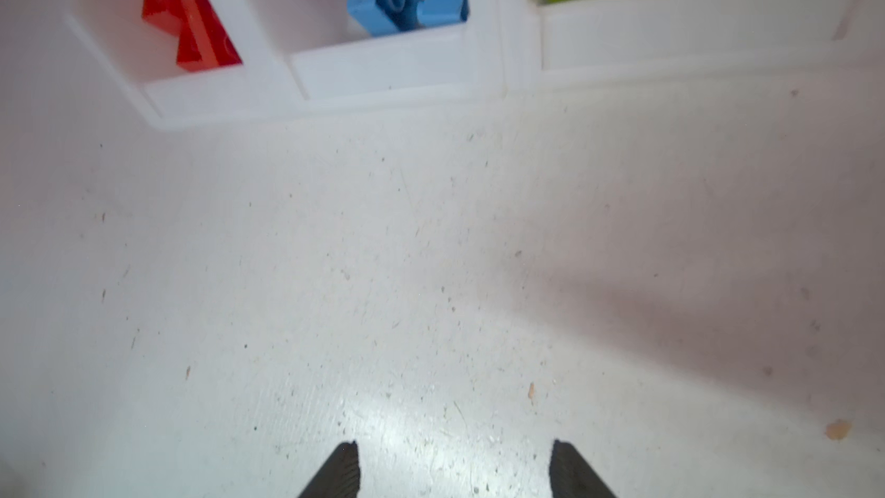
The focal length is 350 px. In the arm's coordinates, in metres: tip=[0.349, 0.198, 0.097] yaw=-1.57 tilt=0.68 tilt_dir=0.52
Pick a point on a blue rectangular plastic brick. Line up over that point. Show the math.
Blue rectangular plastic brick: at (442, 9)
Going straight down, the gripper lands at: (510, 389)
Offset right in the image ≈ -0.018 m
Offset up in the image ≈ 0.161 m
Image right, in the arm's axes = (cos(yaw), sin(yaw)) = (cos(-1.57), sin(-1.57)) = (0.001, -1.000)
Image up, in the arm's axes = (-sin(yaw), cos(yaw)) = (1.000, 0.001)
Move = offset right · image right + offset up · image up = -0.018 · (0.001, -1.000) + 0.161 · (1.000, 0.001) = (0.161, 0.018) m
Target = tip + move = (0.349, 0.198) + (0.161, 0.018) = (0.510, 0.216) m
Distance to move = √(0.161² + 0.018²) = 0.162 m
Already lined up (within 0.02 m)? 0.162 ≥ 0.02, so no
